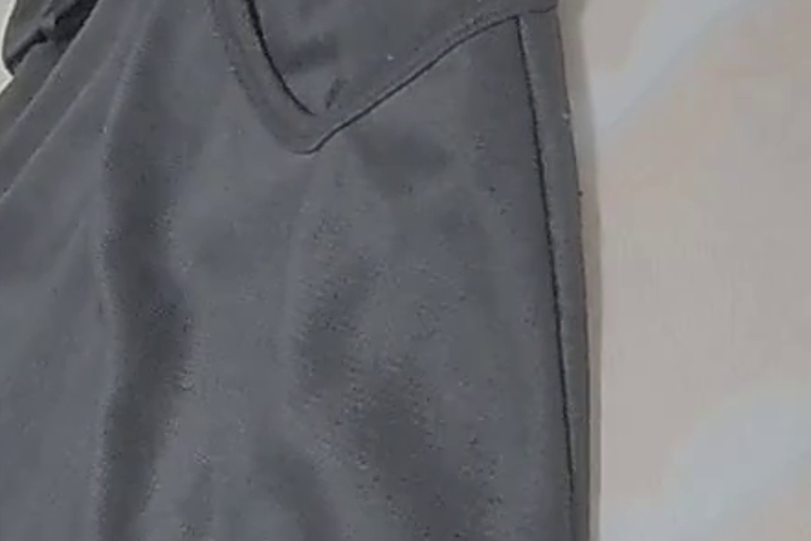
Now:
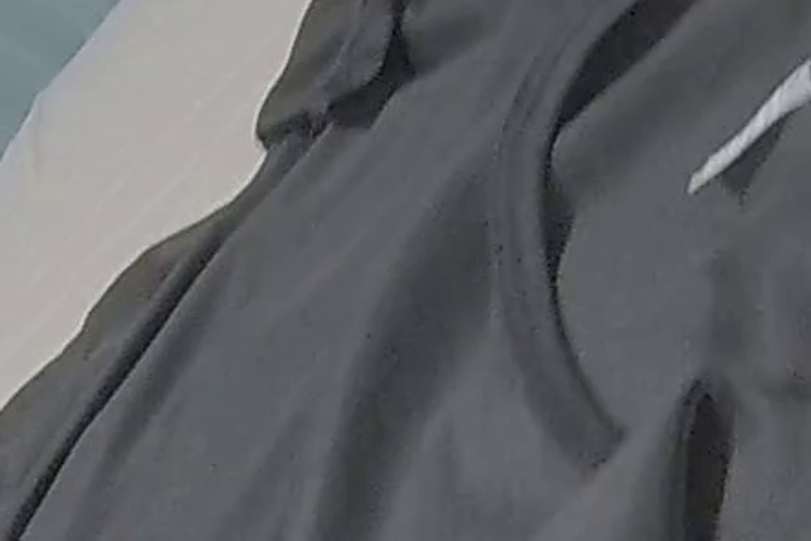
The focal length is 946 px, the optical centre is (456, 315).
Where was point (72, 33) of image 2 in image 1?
out of view
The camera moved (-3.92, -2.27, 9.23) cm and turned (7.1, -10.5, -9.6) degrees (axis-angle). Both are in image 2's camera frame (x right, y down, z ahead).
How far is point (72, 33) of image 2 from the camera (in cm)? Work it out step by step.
Match in image 1: out of view, so can't triangulate
Estimated depth: about 185.6 cm
